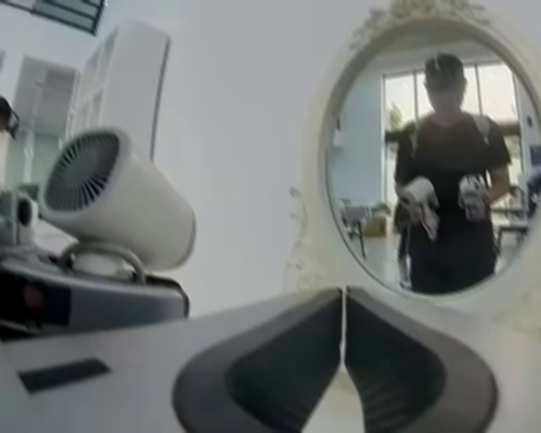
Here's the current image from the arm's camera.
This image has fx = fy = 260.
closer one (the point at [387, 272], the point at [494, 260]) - the point at [494, 260]
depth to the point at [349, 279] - 544 mm
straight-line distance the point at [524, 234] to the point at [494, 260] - 73 mm
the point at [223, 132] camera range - 838 mm
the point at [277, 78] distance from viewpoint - 661 mm
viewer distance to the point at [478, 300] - 374 mm
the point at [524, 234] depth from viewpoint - 327 mm
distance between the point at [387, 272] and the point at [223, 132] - 638 mm
